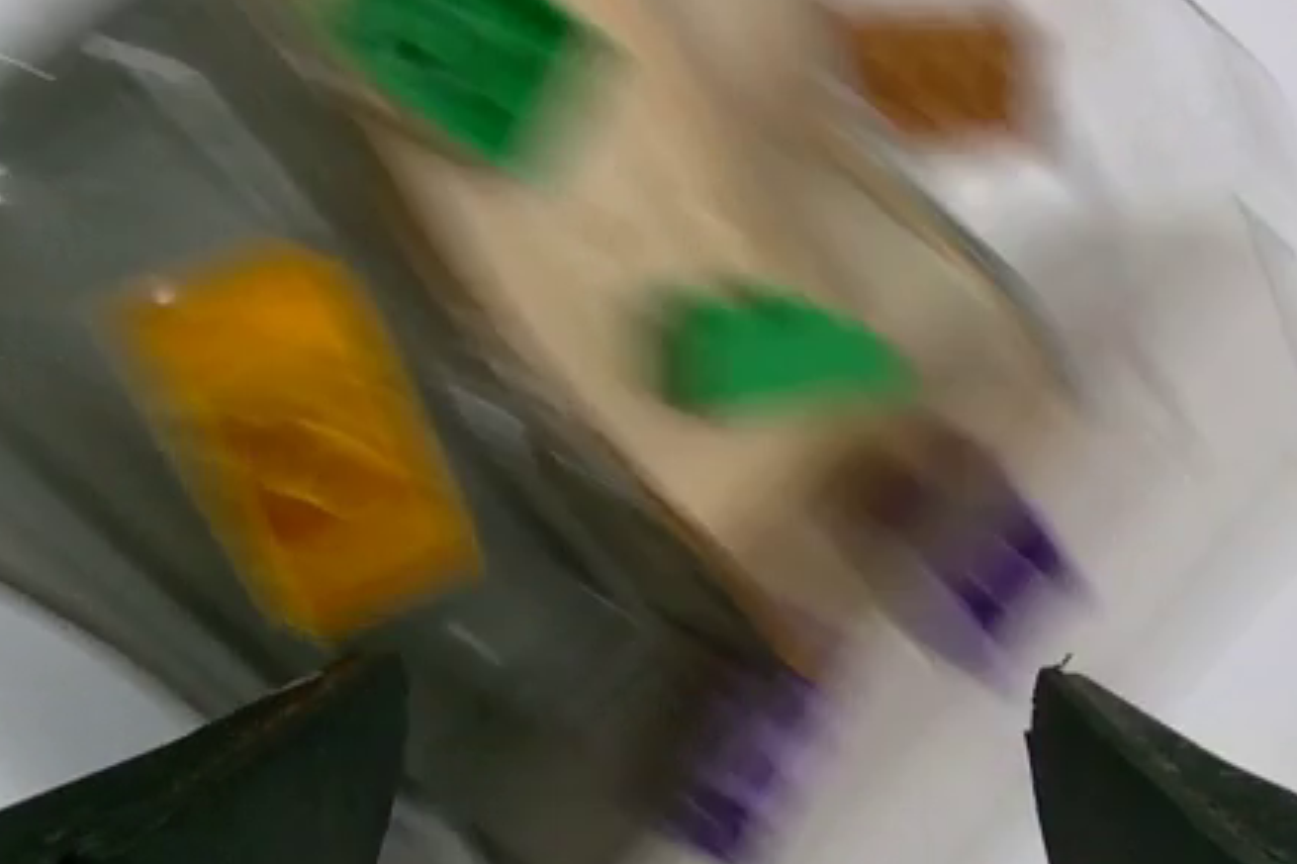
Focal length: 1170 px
Is the green lego near (x=746, y=351)'s width under 1 centimetre?
Answer:
nope
Please tell me how long the green lego near (x=746, y=351) is. (in centimetres) No need to be exact. Just the number.
Answer:
5
